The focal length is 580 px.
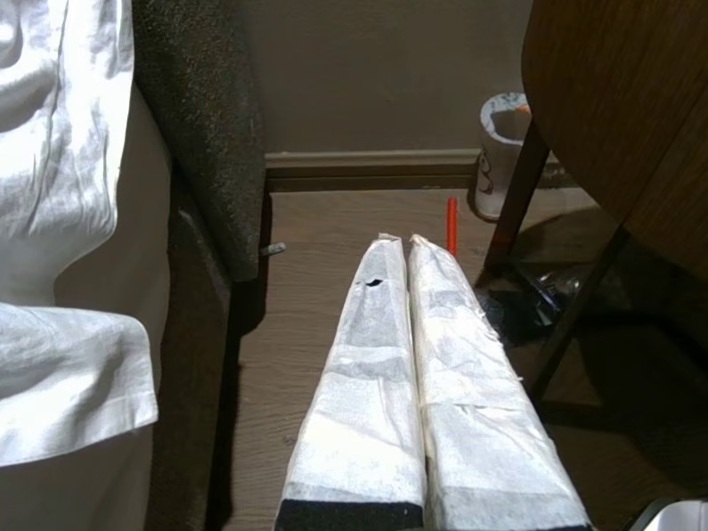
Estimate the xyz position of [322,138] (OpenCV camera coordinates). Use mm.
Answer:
(-50, -199, 917)

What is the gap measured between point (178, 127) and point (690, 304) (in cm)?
79.2

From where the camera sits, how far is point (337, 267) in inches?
37.07

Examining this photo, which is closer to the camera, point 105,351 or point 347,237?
point 105,351

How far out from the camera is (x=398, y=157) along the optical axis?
0.945 meters

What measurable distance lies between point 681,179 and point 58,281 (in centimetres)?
33.8

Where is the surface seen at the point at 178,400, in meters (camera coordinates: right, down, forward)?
(-0.162, 0.124, 0.526)

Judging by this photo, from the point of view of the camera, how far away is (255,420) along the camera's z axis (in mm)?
813

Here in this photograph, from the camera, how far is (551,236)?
3.098 feet

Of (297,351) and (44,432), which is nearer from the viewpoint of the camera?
(44,432)

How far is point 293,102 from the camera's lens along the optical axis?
0.854m

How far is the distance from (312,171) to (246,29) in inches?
10.41

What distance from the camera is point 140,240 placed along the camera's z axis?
0.406 meters

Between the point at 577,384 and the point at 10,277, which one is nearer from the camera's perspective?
the point at 10,277

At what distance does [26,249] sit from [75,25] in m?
0.136

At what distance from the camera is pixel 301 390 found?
0.833 m

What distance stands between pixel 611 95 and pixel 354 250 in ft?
2.079

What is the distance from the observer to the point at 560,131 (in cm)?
39.6

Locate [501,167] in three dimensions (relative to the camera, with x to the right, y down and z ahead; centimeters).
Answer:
(20.9, -13.8, 83.2)

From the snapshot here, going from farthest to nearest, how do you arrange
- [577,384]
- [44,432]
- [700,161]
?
[577,384] > [700,161] > [44,432]

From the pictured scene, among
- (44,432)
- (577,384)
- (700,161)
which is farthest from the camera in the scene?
(577,384)

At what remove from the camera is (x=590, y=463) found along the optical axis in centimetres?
75.9

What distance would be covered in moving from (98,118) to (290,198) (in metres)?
0.703
